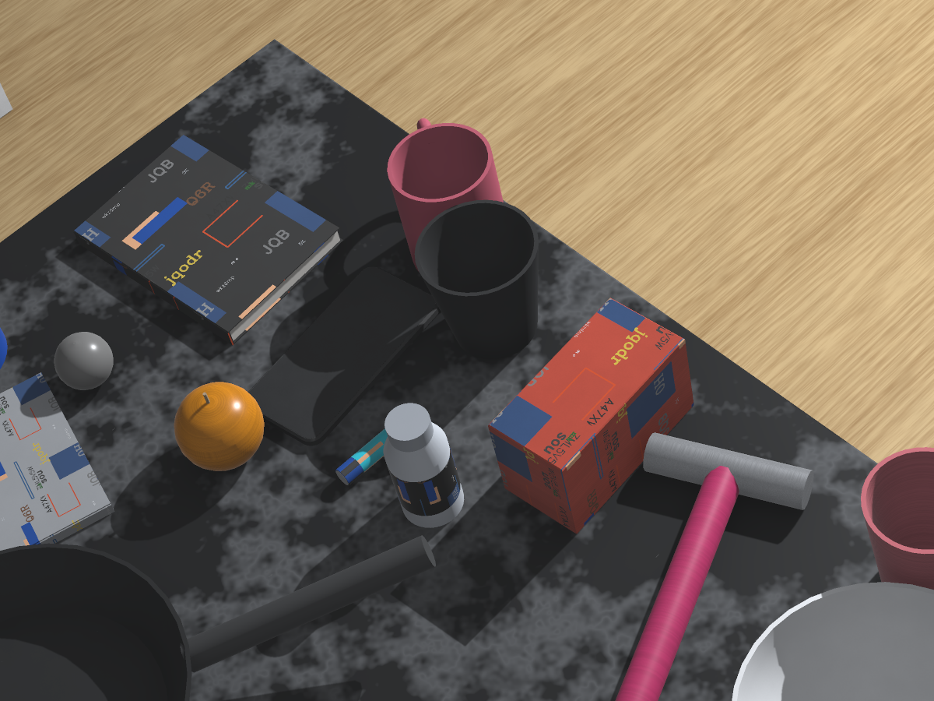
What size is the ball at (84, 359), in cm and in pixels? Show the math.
True size ~ 4.1 cm
Opposite edges: (58, 373), (109, 347)
Size in pixels = sqrt((109 - 58)**2 + (373 - 347)**2) = 57 px
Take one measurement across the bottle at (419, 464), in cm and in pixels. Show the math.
True size ~ 4.3 cm
Opposite edges: (389, 474), (451, 455)
Size in pixels = sqrt((451 - 389)**2 + (474 - 455)**2) = 65 px
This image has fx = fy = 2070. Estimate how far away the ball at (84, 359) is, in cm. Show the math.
Depth = focal length * true size / size in pixels = 2070 * 4.1 / 57 = 148.9 cm
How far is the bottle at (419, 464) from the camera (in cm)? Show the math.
Depth = focal length * true size / size in pixels = 2070 * 4.3 / 65 = 136.9 cm
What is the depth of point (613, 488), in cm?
139.8
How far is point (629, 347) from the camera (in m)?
1.379
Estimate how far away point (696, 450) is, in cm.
138.0
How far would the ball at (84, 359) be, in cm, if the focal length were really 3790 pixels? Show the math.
Depth = focal length * true size / size in pixels = 3790 * 4.1 / 57 = 272.6 cm
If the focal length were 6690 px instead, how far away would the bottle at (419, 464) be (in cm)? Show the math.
Depth = focal length * true size / size in pixels = 6690 * 4.3 / 65 = 442.6 cm
